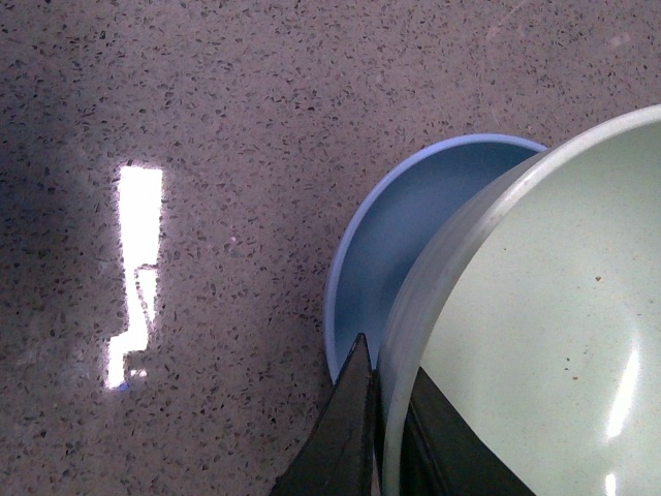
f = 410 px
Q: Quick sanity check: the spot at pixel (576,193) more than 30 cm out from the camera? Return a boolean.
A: False
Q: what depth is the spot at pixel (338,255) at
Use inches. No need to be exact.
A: 5 in
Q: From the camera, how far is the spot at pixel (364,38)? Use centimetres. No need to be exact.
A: 20 cm
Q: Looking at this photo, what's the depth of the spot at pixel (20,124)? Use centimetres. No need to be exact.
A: 16 cm
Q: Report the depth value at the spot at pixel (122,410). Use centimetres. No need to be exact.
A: 16 cm
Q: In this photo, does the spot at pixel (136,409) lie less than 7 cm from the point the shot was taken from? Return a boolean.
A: False
